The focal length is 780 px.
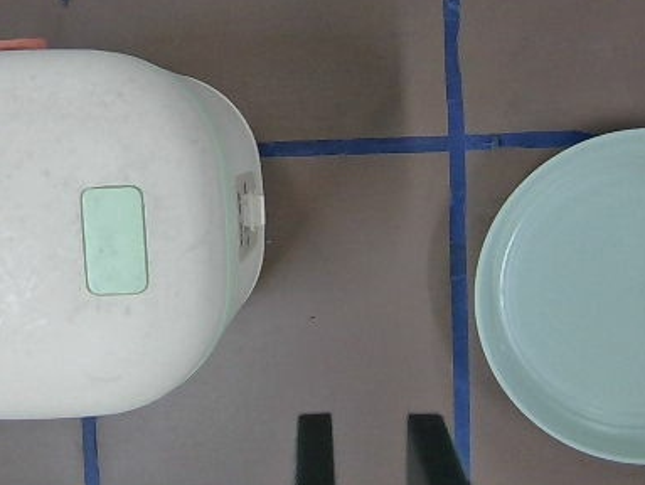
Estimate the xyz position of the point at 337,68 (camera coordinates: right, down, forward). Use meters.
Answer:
(0.010, -0.110, 0.486)

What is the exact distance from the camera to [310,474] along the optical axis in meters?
0.134

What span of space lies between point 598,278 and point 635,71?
0.128 m

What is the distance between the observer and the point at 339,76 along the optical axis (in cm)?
48.7

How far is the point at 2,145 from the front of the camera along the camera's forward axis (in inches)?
12.52

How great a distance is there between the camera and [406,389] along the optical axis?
1.681ft

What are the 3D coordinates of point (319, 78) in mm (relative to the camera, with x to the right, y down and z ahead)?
(-2, -104, 488)

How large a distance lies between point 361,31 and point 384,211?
0.114 meters

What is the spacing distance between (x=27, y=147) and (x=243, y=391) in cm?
25.6

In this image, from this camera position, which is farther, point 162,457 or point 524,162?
point 162,457

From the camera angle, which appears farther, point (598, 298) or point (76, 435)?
point (76, 435)

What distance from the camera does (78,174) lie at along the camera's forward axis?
1.041 ft

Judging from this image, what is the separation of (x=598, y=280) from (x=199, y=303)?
266 millimetres

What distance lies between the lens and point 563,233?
476 mm

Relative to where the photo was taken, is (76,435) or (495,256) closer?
(495,256)

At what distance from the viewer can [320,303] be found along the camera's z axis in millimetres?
509

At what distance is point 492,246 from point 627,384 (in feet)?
0.396

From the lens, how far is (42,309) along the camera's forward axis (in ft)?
1.070

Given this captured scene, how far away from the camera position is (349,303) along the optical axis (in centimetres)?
50.8

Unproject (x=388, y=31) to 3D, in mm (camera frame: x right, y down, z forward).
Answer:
(41, -132, 480)

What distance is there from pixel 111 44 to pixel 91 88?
0.197 m
